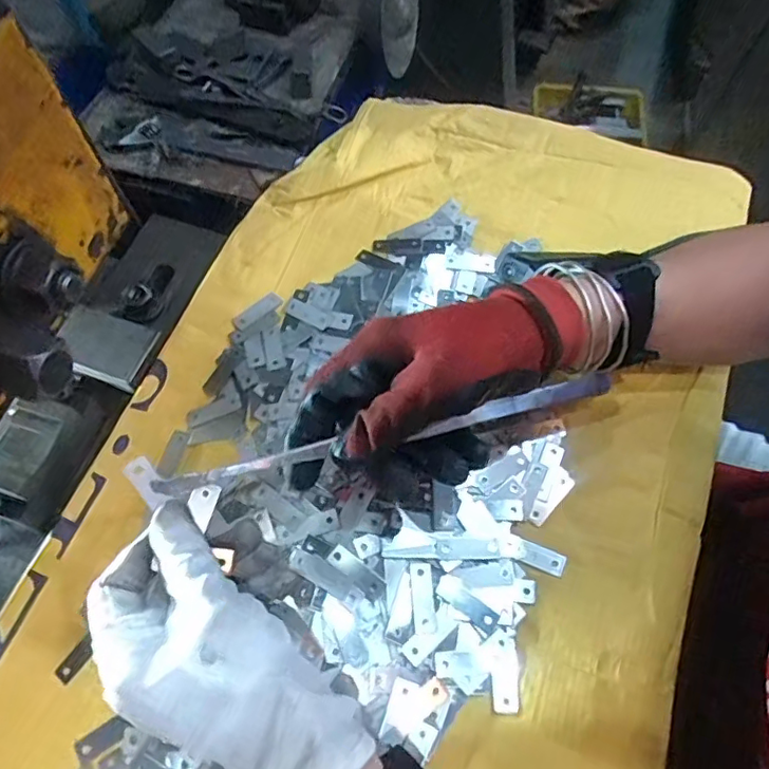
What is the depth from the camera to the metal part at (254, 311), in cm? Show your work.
Edge pixels: (233, 327), (280, 296)
Physical size across the line of sight ~ 3.8 cm
Apparent size = sqrt((280 - 233)**2 + (327 - 296)**2) = 56 px
Focal length ~ 590 px
Distance from the camera = focal length * physical size / apparent size = 590 * 3.8 / 56 = 40.0 cm
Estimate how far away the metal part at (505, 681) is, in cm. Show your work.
Edge pixels: (505, 639), (505, 715)
Physical size across the line of sight ~ 3.9 cm
Apparent size = 715 - 639 = 76 px
Distance from the camera = focal length * physical size / apparent size = 590 * 3.9 / 76 = 30.3 cm
